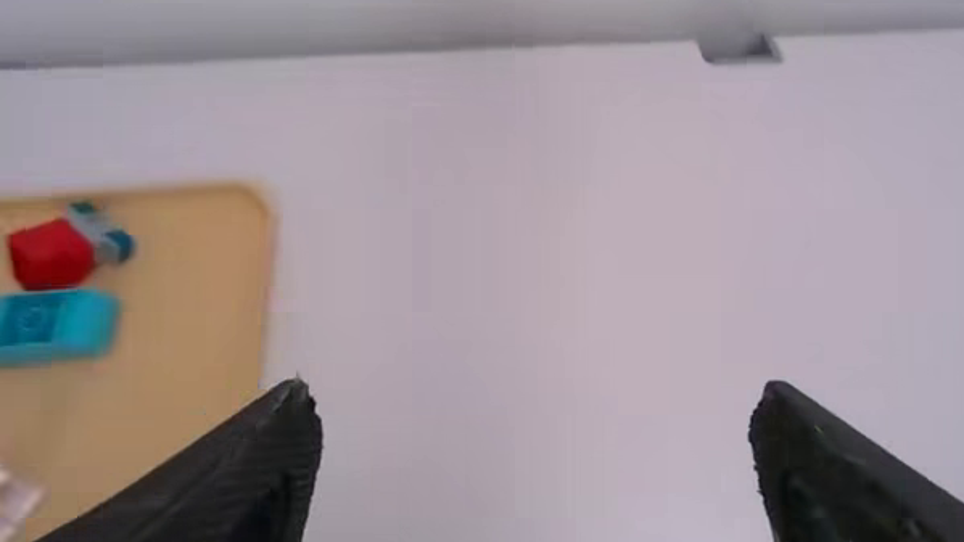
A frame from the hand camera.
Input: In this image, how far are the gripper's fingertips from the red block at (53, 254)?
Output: About 36.3 cm
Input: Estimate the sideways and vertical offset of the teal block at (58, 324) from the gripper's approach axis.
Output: 24.7 cm left, 13.5 cm down
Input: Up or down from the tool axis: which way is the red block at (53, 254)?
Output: Down
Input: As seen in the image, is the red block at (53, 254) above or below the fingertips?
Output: Above
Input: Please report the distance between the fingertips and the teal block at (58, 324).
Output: About 34.1 cm
